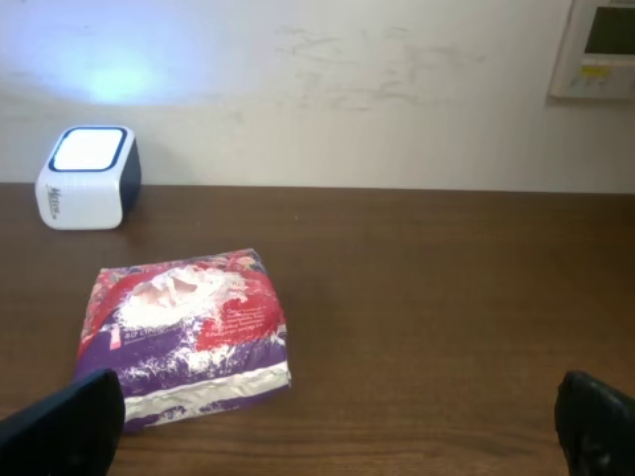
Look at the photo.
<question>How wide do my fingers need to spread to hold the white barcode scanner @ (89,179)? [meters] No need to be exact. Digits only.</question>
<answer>0.11</answer>
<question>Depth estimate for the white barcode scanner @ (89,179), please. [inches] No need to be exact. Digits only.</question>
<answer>19</answer>
